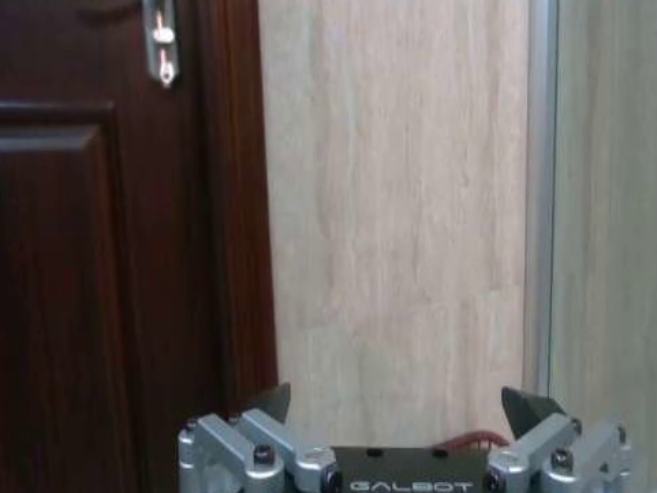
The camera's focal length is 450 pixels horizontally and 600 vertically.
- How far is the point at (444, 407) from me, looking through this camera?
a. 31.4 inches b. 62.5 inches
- a.
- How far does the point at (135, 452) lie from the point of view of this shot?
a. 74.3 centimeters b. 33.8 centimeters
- a.
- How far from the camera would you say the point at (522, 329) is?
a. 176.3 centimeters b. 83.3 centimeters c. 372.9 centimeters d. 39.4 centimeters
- b.
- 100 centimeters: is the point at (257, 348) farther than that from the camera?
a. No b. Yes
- a.
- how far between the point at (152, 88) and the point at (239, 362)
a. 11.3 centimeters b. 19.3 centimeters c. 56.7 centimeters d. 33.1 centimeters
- d.
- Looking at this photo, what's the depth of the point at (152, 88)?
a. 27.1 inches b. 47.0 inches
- a.
